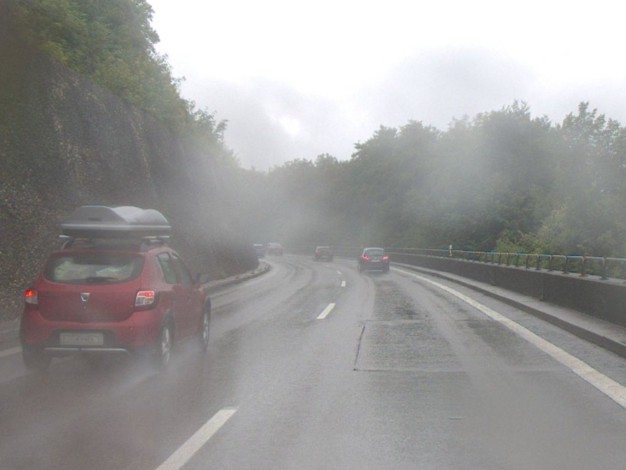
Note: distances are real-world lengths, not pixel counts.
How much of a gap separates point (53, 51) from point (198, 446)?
2197 centimetres

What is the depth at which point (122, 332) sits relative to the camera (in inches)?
418

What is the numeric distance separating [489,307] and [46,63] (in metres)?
12.9

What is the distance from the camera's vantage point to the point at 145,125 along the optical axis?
36.6m

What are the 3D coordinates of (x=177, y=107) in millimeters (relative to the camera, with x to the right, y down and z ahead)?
(-5841, -5274, 43354)

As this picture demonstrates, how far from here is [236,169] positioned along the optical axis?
66.9 metres

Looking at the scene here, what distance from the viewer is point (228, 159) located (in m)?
64.2

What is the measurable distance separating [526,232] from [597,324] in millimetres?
54715

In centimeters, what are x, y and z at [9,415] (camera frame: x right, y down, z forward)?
(-312, 178, 1042)

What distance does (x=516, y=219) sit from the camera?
68795 millimetres

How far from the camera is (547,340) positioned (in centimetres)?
1563

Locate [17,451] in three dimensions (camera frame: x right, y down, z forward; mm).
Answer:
(-2995, 2106, 10283)

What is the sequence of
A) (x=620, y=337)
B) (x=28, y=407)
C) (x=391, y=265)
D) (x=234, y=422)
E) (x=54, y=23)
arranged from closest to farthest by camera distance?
1. (x=234, y=422)
2. (x=28, y=407)
3. (x=620, y=337)
4. (x=54, y=23)
5. (x=391, y=265)

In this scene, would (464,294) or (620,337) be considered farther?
(464,294)

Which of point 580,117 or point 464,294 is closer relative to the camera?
point 464,294

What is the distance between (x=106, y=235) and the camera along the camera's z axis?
10746mm

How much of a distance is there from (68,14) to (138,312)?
21.6 m

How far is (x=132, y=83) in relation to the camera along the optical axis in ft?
112

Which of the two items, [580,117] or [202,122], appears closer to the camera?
[580,117]

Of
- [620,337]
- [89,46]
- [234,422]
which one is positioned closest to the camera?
[234,422]

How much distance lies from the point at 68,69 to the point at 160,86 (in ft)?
38.3

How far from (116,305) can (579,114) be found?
120ft

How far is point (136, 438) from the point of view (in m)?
10.5
